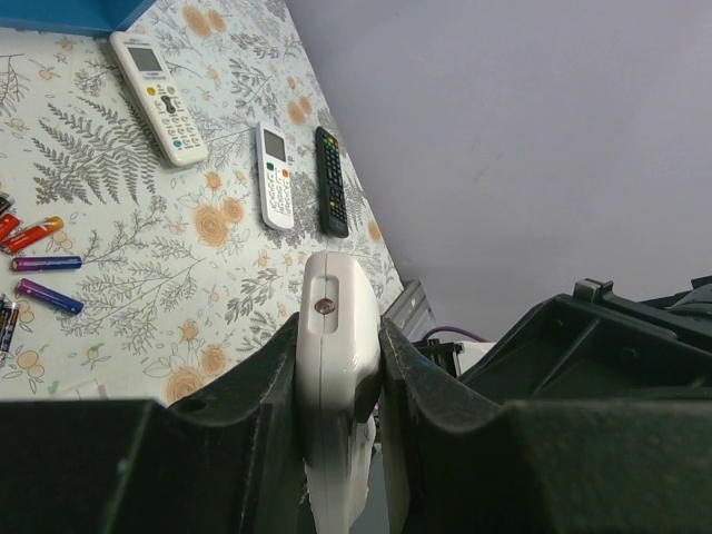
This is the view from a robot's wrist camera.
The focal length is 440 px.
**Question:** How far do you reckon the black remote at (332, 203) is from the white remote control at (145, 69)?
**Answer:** 30 cm

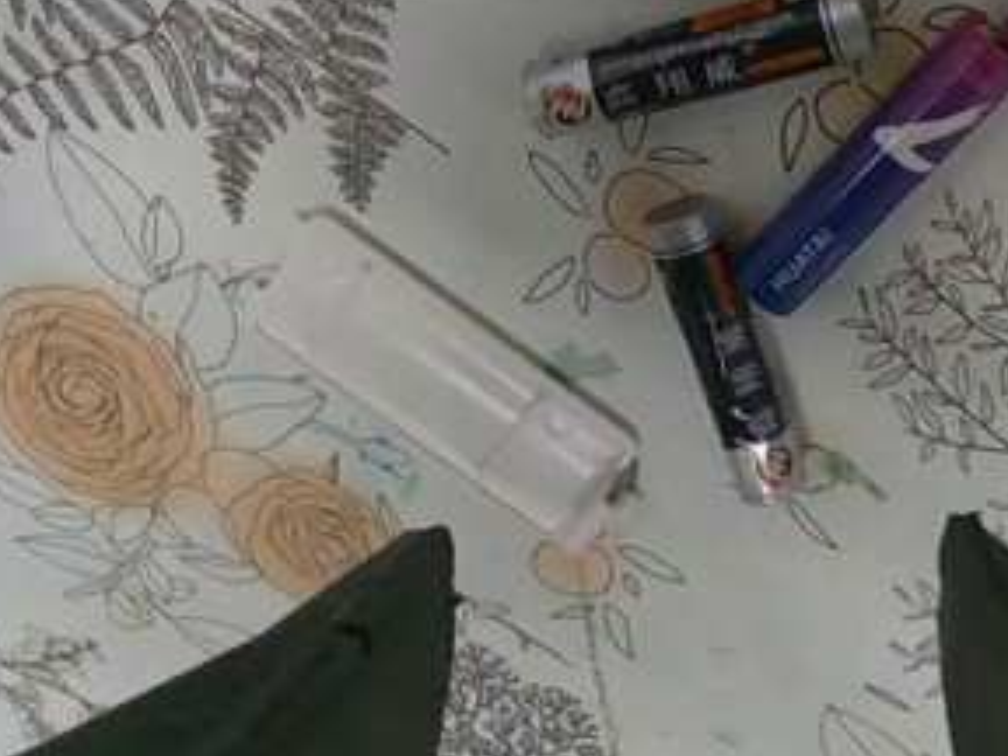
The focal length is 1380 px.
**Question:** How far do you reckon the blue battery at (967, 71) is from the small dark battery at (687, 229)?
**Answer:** 4 cm

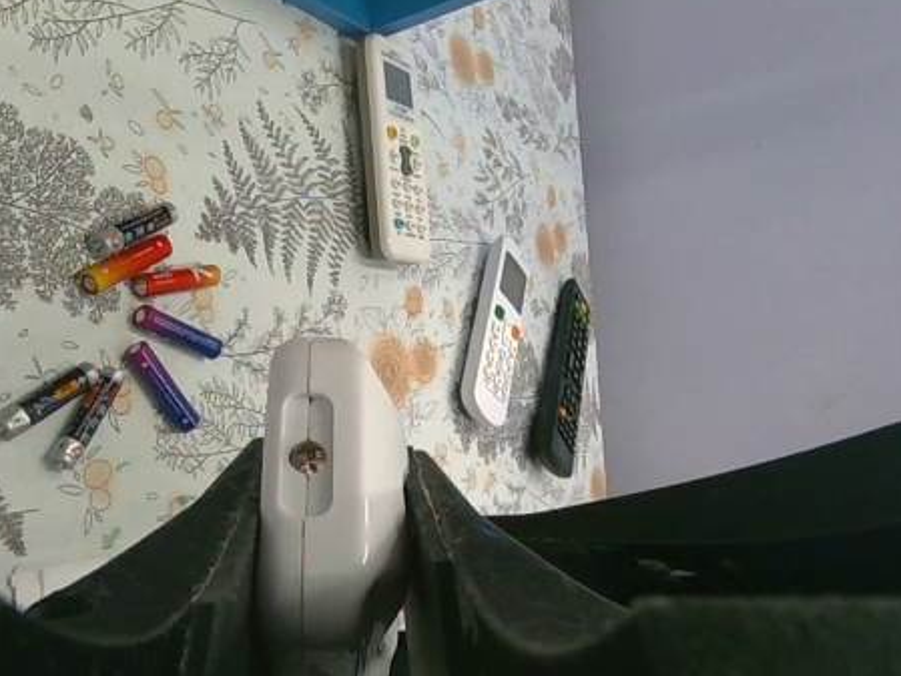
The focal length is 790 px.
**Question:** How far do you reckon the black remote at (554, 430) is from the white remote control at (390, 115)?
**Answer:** 29 cm

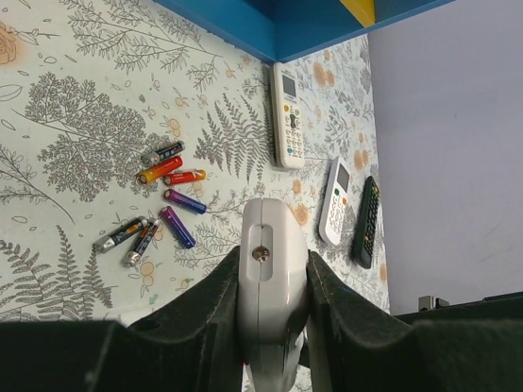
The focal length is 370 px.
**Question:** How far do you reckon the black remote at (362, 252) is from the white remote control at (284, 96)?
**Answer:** 30 cm

